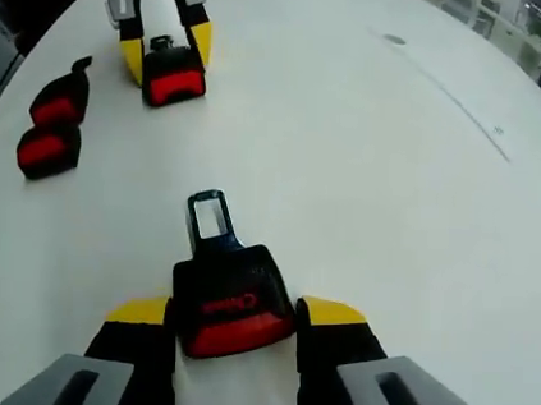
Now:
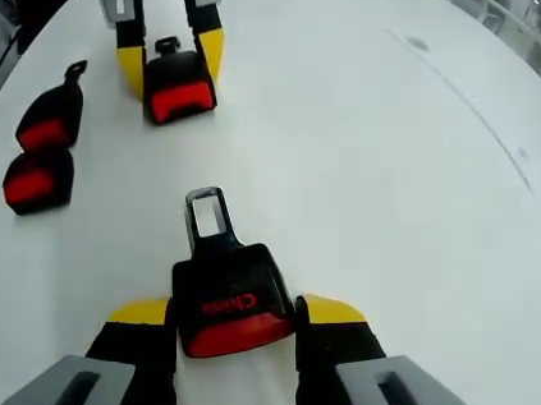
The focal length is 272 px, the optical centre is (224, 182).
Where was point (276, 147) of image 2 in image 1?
[259, 121]
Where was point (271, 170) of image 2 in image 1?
[254, 138]
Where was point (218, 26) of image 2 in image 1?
[205, 20]
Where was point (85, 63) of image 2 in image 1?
[90, 58]
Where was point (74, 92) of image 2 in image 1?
[82, 78]
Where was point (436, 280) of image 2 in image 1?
[410, 232]
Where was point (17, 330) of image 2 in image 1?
[16, 281]
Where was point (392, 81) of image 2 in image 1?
[367, 71]
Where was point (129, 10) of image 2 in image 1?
[130, 11]
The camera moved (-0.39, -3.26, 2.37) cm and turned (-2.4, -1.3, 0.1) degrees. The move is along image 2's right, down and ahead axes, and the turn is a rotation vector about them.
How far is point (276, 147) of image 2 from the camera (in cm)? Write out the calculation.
Same point in image 1: (259, 121)
Lens distortion: small
With the camera's turn undone = (259, 121) rotated by (2.4, 1.3, -0.1) degrees = (266, 109)
Shift in y = 109 − 147 = -38 px
Pixels from centre = 109 − 182 = -73 px
Depth = (focal length × move down − pixels from centre × move ahead) / shift = (272 × (-3.26) − (-73) × 2.37) / (-38) = (-886.72 − (-173.01)) / (-38) = -713.71 / (-38) = 18.8 cm
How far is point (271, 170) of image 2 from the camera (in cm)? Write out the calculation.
Same point in image 1: (254, 138)
Lens distortion: small
With the camera's turn undone = (254, 138) rotated by (2.4, 1.3, -0.1) degrees = (260, 126)
Shift in y = 126 − 170 = -44 px
Pixels from centre = 126 − 182 = -56 px
Depth = (focal length × move down − pixels from centre × move ahead) / shift = (272 × (-3.26) − (-56) × 2.37) / (-44) = (-886.72 − (-132.72)) / (-44) = -754 / (-44) = 17.1 cm
